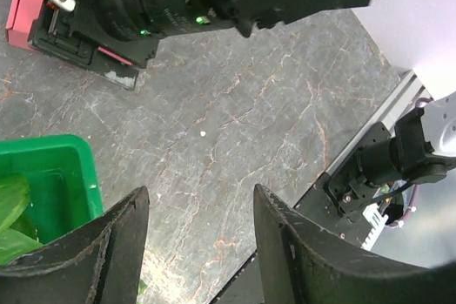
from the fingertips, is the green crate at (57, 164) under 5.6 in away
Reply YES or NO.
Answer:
NO
